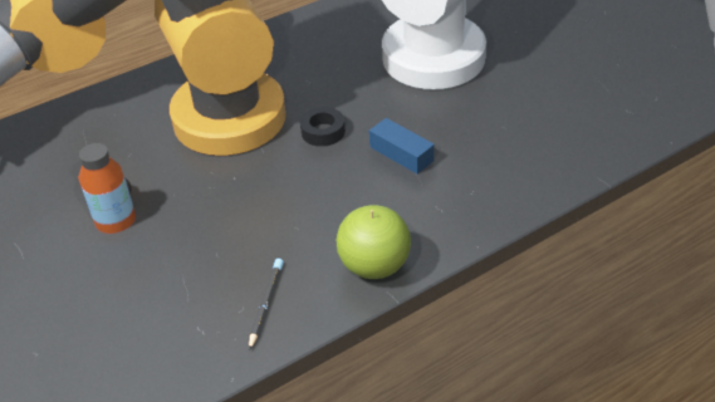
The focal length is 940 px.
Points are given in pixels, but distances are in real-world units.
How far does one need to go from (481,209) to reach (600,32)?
0.40m

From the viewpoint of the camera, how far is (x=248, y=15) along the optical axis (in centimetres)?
105.3

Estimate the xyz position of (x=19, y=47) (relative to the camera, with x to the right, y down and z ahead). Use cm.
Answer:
(-39.5, -18.0, 111.2)

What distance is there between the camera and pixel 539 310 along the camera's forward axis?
80.44 inches

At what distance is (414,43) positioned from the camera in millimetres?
1229

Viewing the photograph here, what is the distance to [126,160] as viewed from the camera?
3.831 feet

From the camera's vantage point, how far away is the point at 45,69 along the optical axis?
3.776 ft

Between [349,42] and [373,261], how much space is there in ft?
1.53

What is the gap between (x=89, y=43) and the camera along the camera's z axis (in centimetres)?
115.2

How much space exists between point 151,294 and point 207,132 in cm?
22.9

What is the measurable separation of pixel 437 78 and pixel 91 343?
545 mm

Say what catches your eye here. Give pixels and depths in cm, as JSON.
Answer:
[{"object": "block", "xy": [401, 146], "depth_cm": 111.6}, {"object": "pencil", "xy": [265, 302], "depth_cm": 98.0}, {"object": "bottle", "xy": [106, 190], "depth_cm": 103.3}]

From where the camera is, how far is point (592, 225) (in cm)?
221.8

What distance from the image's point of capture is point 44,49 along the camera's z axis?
113.3 cm

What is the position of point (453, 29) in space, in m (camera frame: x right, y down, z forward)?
(0.124, -0.223, 1.208)
